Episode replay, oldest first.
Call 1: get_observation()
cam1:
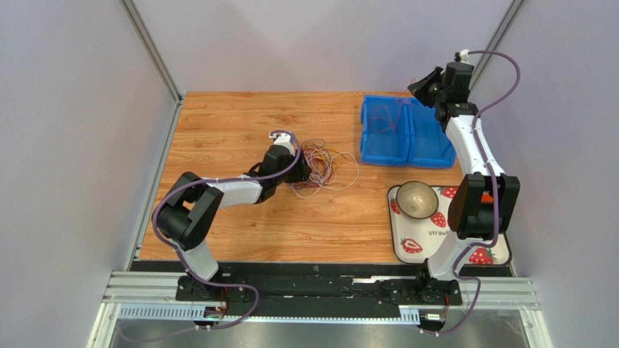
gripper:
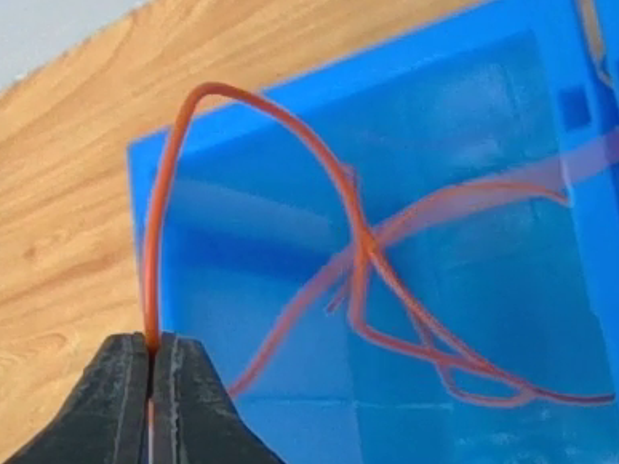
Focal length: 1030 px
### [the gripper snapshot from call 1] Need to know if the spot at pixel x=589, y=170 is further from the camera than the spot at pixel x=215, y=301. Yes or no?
no

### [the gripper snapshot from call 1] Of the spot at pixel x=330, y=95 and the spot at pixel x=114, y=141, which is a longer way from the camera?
the spot at pixel x=114, y=141

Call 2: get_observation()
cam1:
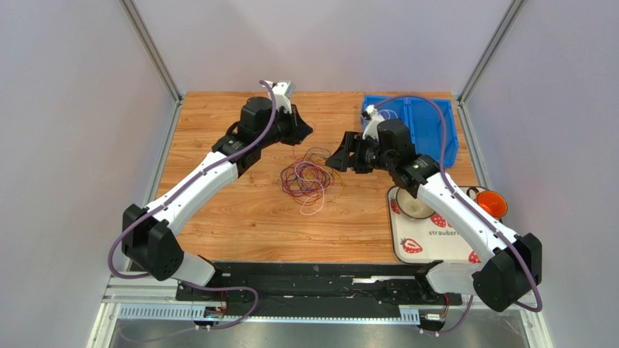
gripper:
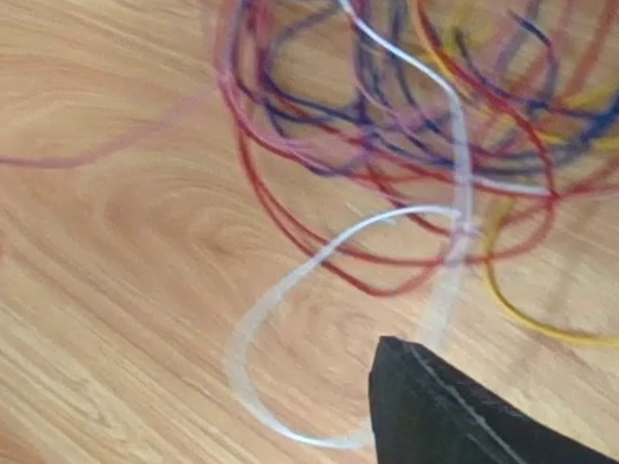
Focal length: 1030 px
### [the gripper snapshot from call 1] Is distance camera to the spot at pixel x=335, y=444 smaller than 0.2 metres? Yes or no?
no

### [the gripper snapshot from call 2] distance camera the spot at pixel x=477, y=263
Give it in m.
0.362 metres

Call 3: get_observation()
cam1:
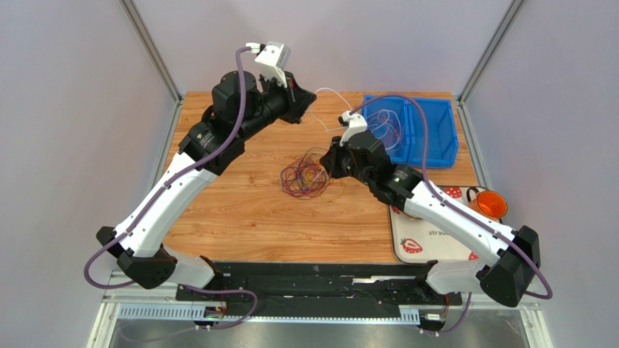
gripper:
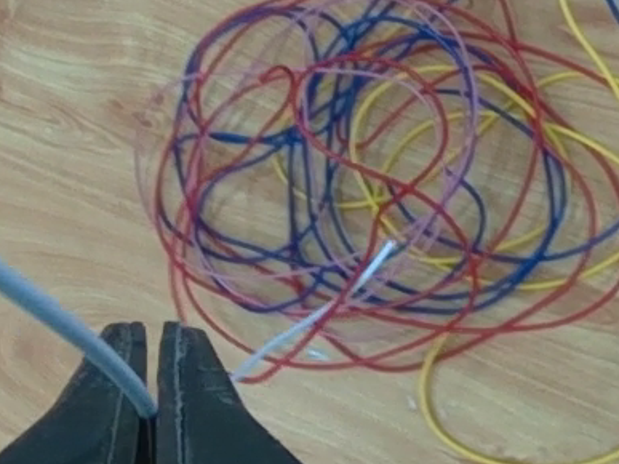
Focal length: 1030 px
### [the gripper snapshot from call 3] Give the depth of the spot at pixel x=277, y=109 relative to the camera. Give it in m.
0.412 metres

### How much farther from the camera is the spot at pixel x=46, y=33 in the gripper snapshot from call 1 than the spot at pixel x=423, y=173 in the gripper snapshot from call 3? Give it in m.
0.120 metres

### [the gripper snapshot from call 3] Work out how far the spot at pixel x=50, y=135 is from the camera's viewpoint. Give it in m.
0.436 metres

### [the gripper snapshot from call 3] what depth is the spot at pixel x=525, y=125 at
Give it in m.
0.389 metres

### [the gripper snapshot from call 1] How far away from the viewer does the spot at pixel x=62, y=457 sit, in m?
0.093 metres

